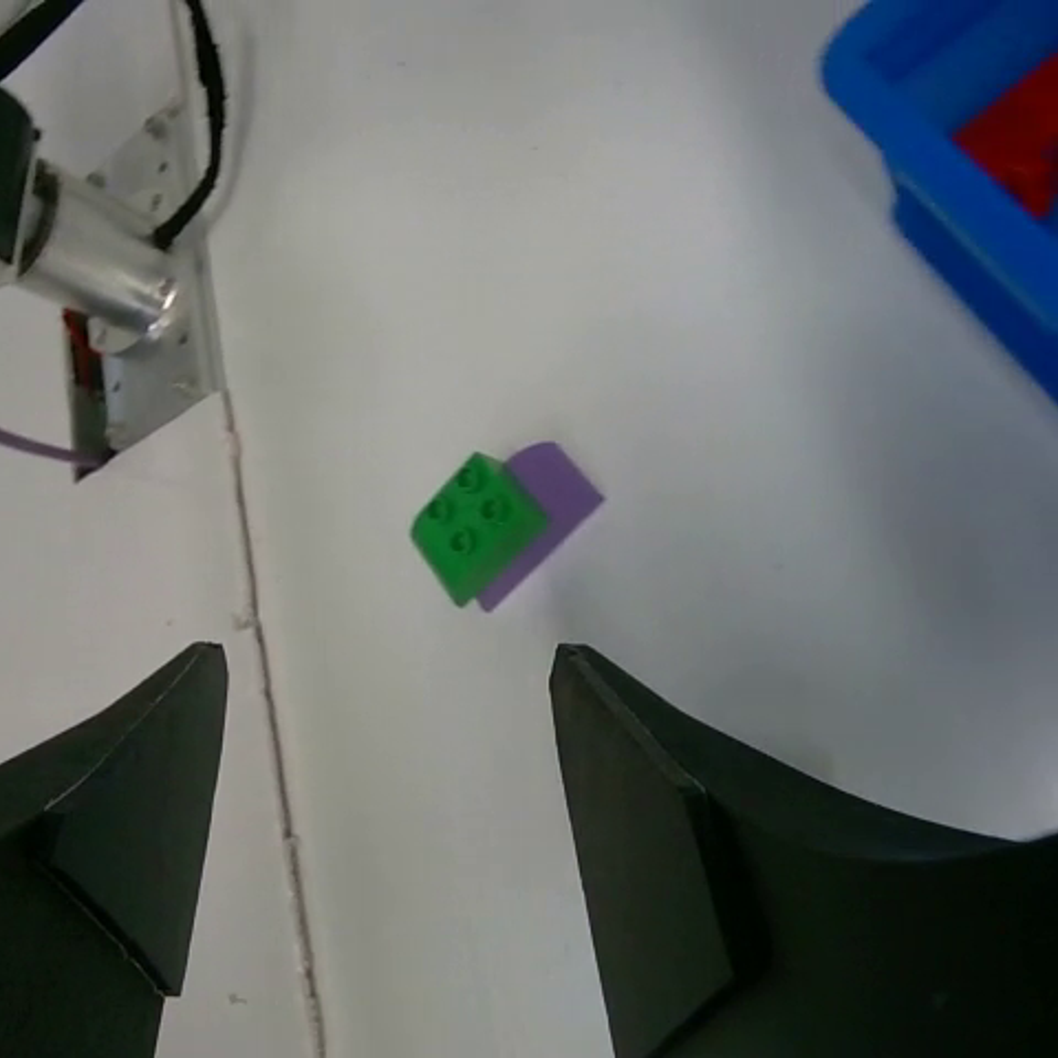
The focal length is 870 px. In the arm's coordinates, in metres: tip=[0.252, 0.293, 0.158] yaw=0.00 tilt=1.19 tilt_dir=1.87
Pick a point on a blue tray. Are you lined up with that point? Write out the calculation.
Blue tray: pixel (913, 67)
Where the gripper would land if lowered vertically: (701, 702)
Gap right in the picture ≈ 0.088 m
Gap up in the picture ≈ 0.149 m
Picture right, in the arm's axes = (cos(yaw), sin(yaw)) = (cos(0.00), sin(0.00)) = (1.000, 0.000)
Picture up, in the arm's axes = (-sin(yaw), cos(yaw)) = (0.000, 1.000)
Move = gap right * picture right + gap up * picture up = 0.088 * (1.000, 0.000) + 0.149 * (0.000, 1.000) = (0.088, 0.149) m
Goal = tip + move = (0.252, 0.293) + (0.088, 0.149) = (0.340, 0.442) m
Distance to move = sqrt(0.088^2 + 0.149^2) = 0.173 m
Lined up (within 0.02 m)? 0.173 >= 0.02, so no
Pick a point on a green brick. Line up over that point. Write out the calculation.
Green brick: pixel (483, 519)
Where the gripper would land if lowered vertically: (701, 702)
Gap right in the picture ≈ -0.057 m
Gap up in the picture ≈ 0.063 m
Picture right, in the arm's axes = (cos(yaw), sin(yaw)) = (cos(0.00), sin(0.00)) = (1.000, 0.000)
Picture up, in the arm's axes = (-sin(yaw), cos(yaw)) = (0.000, 1.000)
Move = gap right * picture right + gap up * picture up = -0.057 * (1.000, 0.000) + 0.063 * (0.000, 1.000) = (-0.057, 0.063) m
Goal = tip + move = (0.252, 0.293) + (-0.057, 0.063) = (0.195, 0.356) m
Distance to move = sqrt((-0.057)^2 + 0.063^2) = 0.085 m
Lined up already (within 0.02 m)? 0.085 >= 0.02, so no
